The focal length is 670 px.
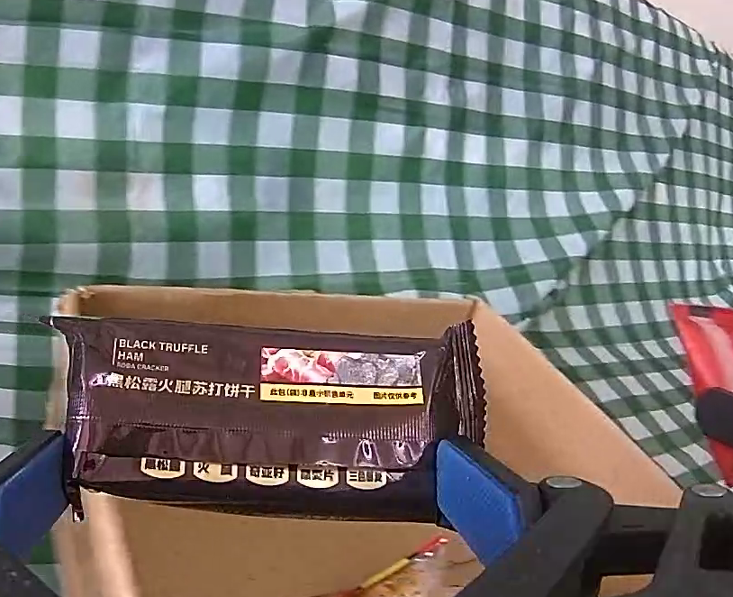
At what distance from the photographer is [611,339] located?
2.654 ft

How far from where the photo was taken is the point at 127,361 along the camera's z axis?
0.436 ft

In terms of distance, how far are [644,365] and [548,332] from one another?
5.66 inches

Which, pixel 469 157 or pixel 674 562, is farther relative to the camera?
pixel 469 157

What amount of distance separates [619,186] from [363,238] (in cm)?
39.6

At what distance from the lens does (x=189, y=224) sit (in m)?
0.547

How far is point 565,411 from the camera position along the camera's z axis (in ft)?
1.296

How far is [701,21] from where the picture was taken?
1132 mm

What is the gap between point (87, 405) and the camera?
0.421 feet

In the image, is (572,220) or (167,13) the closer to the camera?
(167,13)

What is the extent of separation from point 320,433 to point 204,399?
24mm

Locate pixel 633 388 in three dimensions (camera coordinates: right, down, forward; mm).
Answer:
(309, 102, 723)

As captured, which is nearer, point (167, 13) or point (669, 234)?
point (167, 13)

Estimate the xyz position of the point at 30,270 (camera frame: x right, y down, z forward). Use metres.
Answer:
(-0.259, -0.021, 0.472)

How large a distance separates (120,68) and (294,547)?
39.3 cm

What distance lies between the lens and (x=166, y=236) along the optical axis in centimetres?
53.2

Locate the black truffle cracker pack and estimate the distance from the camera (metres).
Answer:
(257,408), 0.132 metres

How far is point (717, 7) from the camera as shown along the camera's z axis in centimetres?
114.6
